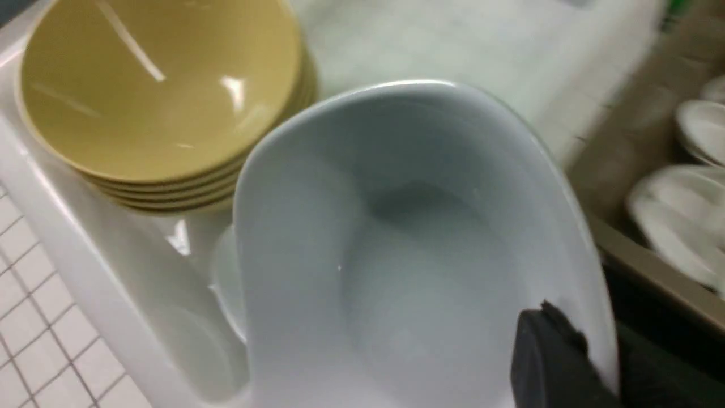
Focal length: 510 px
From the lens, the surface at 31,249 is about 53.5 centimeters away.
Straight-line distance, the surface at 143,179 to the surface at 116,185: 2.5 centimeters.
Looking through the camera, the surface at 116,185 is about 37.8 centimeters away.
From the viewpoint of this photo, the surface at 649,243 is 35.8 centimeters away.
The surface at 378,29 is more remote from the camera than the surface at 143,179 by 21.6 centimeters.
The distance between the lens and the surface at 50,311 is 49.0 centimeters.
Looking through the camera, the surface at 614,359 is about 8.7 centimeters away.
